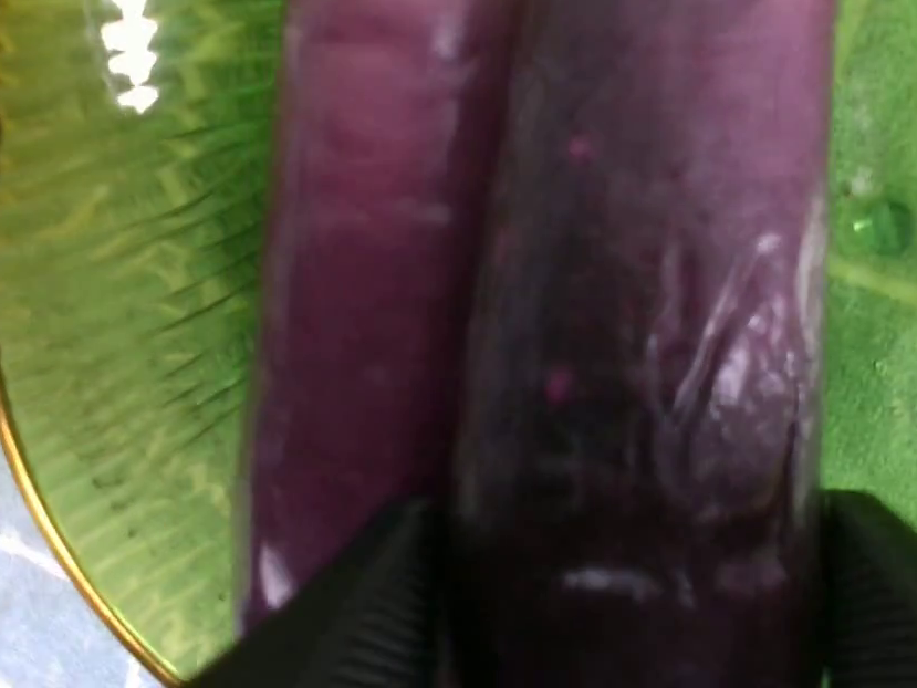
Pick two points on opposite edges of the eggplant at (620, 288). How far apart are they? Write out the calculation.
True size ≈ 3.5 cm
Edge pixels: (480, 284), (821, 294)
Size in pixels = sqrt((821 - 480)^2 + (294 - 284)^2) = 341 px
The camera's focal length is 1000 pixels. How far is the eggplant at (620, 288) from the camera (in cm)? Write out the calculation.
Distance = focal length * true size / size in pixels = 1000 * 3.5 / 341 = 10.3 cm
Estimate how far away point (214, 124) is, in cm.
14.8
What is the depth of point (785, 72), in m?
0.099
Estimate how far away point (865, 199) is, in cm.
13.7
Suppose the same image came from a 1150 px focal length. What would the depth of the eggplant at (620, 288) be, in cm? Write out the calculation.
Distance = focal length * true size / size in pixels = 1150 * 3.5 / 341 = 11.8 cm
